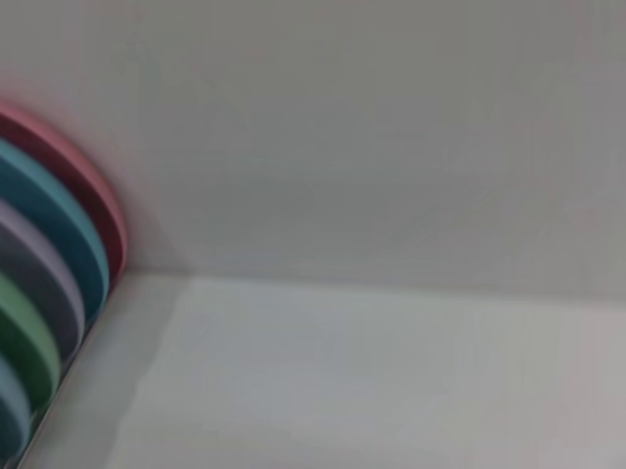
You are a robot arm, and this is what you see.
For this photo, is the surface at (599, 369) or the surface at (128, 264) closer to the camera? the surface at (599, 369)
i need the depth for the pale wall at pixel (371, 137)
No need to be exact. 34 cm
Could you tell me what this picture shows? A slightly blurry view of a plain white surface against a pale wall, with a row of colourful rounded items that look like plates or bowls standing on edge at the left.
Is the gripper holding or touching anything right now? Nothing that can be seen
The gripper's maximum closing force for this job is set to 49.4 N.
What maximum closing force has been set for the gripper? The maximum closing force is set to 49.4 N.
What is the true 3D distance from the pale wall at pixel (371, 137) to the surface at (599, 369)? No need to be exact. 20 cm
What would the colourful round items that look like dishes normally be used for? Serving or holding food
